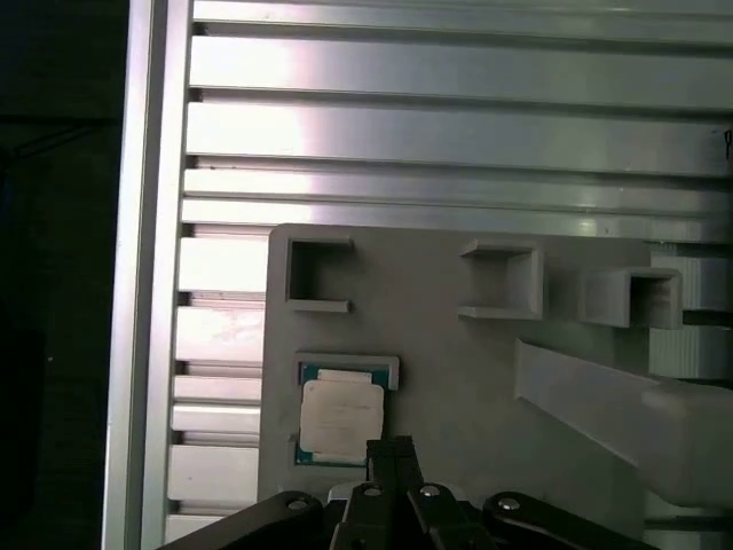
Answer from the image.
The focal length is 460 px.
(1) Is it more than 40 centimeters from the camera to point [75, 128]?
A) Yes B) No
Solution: A)
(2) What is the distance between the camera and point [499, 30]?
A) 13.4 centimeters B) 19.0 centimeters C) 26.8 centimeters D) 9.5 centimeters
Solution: C)
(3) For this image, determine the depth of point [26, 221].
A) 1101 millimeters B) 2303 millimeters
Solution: A)
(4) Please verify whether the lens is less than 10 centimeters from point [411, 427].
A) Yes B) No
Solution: B)
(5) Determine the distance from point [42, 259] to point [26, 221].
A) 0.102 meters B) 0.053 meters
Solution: A)
